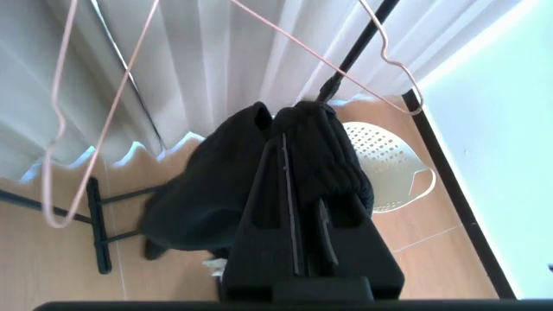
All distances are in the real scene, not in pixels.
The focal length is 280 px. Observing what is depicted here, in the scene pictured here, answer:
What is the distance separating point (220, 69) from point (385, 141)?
80.1 cm

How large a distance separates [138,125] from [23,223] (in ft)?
2.146

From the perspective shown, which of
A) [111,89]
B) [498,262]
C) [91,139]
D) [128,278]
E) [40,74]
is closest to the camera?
[40,74]

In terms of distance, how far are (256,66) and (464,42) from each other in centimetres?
102.3

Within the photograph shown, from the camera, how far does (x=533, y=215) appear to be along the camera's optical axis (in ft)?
3.970

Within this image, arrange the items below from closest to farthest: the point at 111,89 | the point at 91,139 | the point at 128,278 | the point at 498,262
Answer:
the point at 111,89 < the point at 91,139 < the point at 128,278 < the point at 498,262

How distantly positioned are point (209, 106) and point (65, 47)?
19.47 inches

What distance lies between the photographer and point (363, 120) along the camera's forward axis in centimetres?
163.1

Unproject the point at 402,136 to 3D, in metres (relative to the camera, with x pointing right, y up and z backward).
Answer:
(0.741, 0.112, -1.643)

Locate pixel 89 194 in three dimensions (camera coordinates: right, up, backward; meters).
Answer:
(-0.775, -0.166, -1.173)

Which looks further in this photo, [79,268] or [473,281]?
[473,281]

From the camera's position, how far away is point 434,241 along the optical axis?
1441mm

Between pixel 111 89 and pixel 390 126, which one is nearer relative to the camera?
pixel 111 89

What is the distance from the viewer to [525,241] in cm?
126.4

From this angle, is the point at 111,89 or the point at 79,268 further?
the point at 79,268

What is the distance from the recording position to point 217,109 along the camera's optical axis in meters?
1.147

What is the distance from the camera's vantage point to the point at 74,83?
75.2 cm

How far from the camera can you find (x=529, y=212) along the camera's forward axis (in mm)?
1222

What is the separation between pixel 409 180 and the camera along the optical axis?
1.227 m

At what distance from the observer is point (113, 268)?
1128mm

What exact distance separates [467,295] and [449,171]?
0.622 meters

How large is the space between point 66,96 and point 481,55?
5.289 ft

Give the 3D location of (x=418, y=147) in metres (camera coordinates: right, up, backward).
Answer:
(0.837, 0.046, -1.642)
